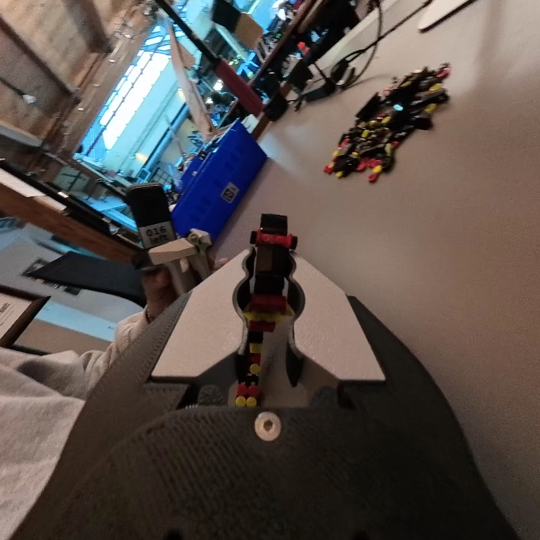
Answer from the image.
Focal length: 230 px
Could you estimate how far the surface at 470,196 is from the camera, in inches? roughly 5.3 in
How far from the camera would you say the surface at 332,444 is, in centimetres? roughly 4.7 cm
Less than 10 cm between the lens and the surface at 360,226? nope
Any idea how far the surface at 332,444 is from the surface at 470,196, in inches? roughly 6.2 in
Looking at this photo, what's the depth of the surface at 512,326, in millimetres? roughly 94 mm
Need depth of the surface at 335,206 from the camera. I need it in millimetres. roughly 234 mm
